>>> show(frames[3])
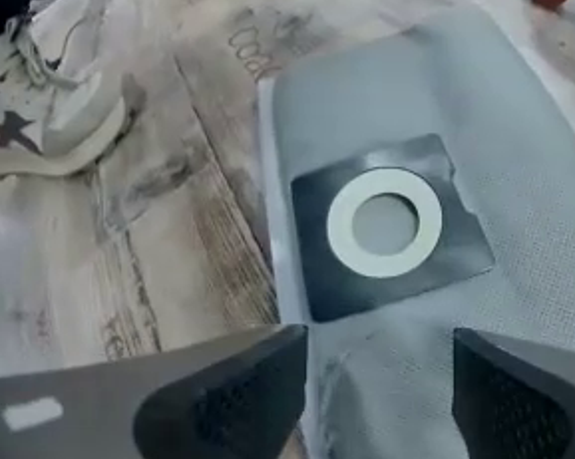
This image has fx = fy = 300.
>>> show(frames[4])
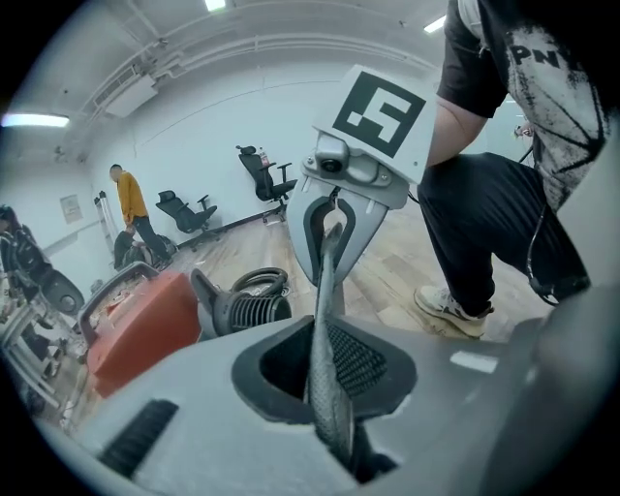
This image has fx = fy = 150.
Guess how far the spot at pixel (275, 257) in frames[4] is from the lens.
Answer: Approximately 104.5 cm
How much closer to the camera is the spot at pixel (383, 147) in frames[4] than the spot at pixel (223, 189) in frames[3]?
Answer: 13.3 cm
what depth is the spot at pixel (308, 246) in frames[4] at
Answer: Approximately 15.0 cm
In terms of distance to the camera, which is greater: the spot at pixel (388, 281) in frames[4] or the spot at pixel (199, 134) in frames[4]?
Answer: The spot at pixel (199, 134) in frames[4]
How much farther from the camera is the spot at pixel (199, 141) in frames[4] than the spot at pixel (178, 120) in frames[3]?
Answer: 139.9 cm
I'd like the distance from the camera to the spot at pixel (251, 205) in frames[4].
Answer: Approximately 233.5 cm
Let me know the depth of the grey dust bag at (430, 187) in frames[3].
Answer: Approximately 16.3 cm
